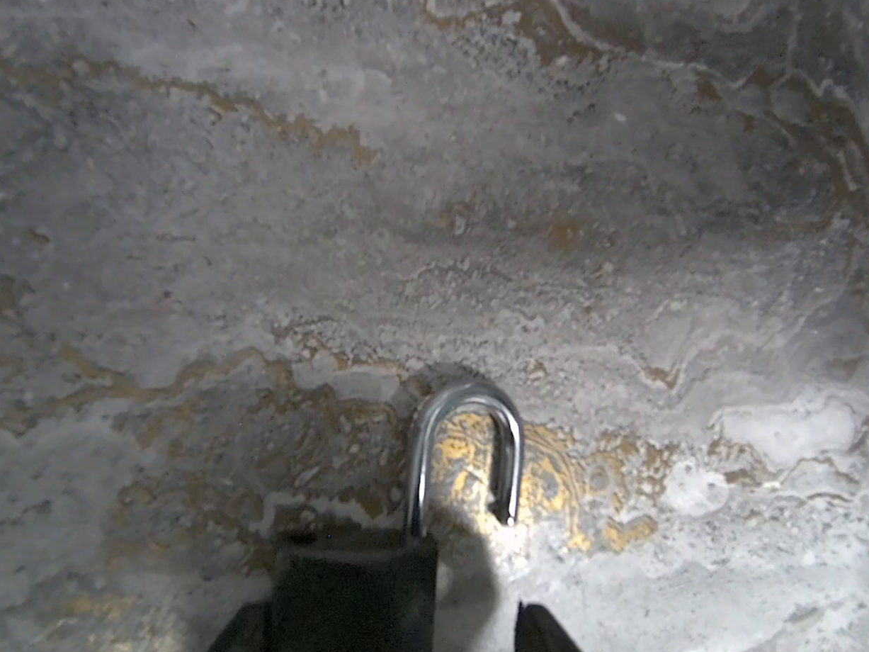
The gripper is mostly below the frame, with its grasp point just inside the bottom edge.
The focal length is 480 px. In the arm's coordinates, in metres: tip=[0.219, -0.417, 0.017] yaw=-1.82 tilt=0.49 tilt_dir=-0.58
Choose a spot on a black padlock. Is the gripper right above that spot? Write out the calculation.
Black padlock: at (353, 598)
Where the gripper would land: (392, 641)
Gap right in the image ≈ -0.008 m
Gap up in the image ≈ 0.010 m
Image right, in the arm's axes = (cos(yaw), sin(yaw)) = (cos(-1.82), sin(-1.82)) = (-0.247, -0.969)
Image up, in the arm's axes = (-sin(yaw), cos(yaw)) = (0.969, -0.247)
Move = gap right * image right + gap up * image up = -0.008 * (-0.247, -0.969) + 0.010 * (0.969, -0.247) = (0.012, 0.005) m
Target = tip + move = (0.219, -0.417) + (0.012, 0.005) = (0.231, -0.412) m
Length of the move = sqrt(0.012^2 + 0.005^2) = 0.013 m
Lined up (within 0.02 m)? 0.013 < 0.02, so yes
